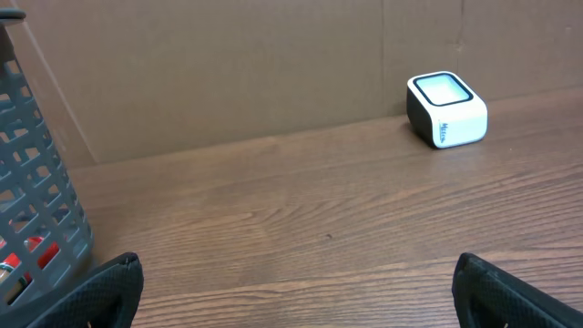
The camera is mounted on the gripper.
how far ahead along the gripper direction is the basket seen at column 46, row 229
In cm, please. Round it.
To be level with the basket, the gripper must still advance 17 centimeters.
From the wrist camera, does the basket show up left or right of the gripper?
To bring the tool in line with the basket, nudge it left.
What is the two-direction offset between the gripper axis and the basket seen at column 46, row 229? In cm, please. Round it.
To center the basket seen at column 46, row 229 on the tool axis, the gripper moves 25 centimeters left and 12 centimeters down.
